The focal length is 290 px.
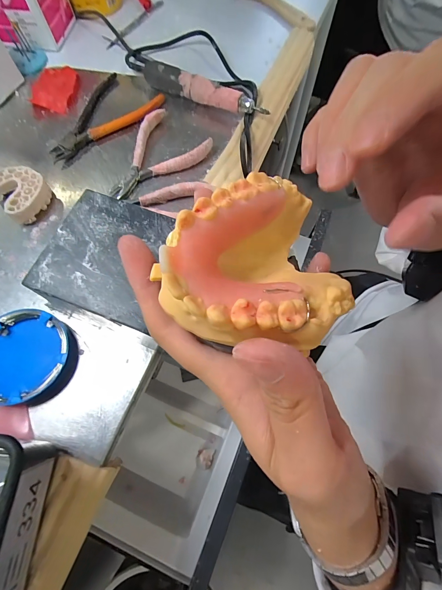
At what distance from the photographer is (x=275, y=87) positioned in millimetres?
366

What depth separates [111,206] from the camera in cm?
21.0

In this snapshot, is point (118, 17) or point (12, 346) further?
point (118, 17)

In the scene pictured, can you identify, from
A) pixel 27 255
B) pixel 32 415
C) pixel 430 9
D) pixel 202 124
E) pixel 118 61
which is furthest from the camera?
pixel 430 9

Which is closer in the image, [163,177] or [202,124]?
[163,177]

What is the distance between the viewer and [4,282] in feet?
0.92

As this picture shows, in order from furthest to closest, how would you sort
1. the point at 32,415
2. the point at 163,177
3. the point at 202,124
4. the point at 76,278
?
the point at 202,124 > the point at 163,177 > the point at 32,415 > the point at 76,278

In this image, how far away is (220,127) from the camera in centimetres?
36.4

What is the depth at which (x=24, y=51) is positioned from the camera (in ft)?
1.27

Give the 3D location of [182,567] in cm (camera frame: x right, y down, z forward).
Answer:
(-4.1, 29.2, 31.2)

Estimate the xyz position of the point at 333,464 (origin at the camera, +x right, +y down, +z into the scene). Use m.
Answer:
(0.037, 0.056, 0.097)

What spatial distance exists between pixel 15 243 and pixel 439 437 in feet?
1.33

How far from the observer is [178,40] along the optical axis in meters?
0.40

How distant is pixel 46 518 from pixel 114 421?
74 millimetres

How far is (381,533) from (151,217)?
233 mm

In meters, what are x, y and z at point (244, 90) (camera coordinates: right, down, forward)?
(0.031, -0.264, 0.377)

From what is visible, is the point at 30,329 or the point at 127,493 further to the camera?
the point at 127,493

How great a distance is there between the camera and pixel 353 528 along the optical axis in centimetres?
15.6

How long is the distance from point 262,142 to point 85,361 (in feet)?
1.02

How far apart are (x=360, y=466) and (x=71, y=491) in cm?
20.3

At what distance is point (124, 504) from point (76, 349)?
209 mm

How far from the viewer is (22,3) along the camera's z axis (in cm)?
35.6

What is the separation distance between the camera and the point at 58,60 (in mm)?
412
